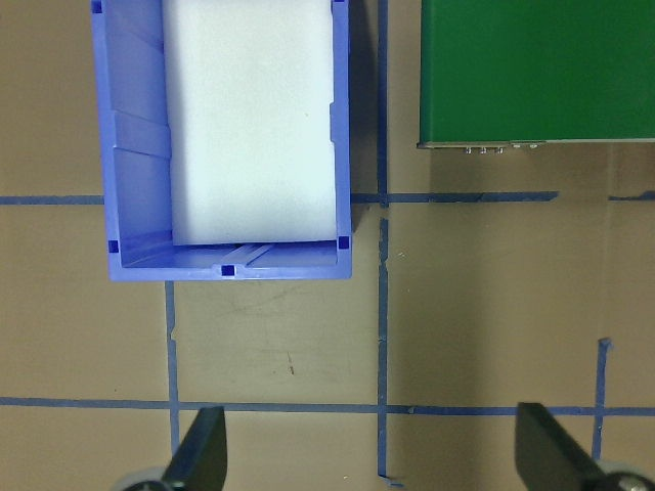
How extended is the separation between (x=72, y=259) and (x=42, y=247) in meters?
0.04

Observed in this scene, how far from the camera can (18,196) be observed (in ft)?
1.76

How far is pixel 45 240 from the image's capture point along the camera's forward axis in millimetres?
540

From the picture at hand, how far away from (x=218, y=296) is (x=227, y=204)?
0.366 feet

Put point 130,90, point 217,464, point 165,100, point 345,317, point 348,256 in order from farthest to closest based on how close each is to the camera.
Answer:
point 345,317, point 165,100, point 130,90, point 348,256, point 217,464

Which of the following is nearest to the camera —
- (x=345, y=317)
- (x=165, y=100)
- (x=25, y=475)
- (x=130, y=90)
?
(x=130, y=90)

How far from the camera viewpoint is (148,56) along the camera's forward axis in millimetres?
447

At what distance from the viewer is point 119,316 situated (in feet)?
1.79

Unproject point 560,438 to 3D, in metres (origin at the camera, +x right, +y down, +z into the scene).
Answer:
(0.058, 0.048, 0.119)

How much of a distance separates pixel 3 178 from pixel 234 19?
31.9 centimetres

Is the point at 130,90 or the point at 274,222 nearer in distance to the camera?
the point at 130,90

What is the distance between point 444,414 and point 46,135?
0.54 m

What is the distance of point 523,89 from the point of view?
421mm

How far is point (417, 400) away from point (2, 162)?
0.54m

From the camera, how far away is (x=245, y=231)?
0.49 metres

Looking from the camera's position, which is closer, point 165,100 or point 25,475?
point 165,100

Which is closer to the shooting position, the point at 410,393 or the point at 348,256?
the point at 348,256

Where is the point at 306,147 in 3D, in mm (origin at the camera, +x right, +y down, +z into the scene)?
(-25, -100, 480)

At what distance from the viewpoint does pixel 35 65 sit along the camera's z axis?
0.52 metres

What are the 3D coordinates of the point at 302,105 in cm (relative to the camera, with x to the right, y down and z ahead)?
(-2.9, -14.1, 47.6)

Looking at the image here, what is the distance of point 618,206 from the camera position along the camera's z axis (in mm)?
496

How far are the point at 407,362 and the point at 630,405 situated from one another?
0.25 metres

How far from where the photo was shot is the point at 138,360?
551 millimetres
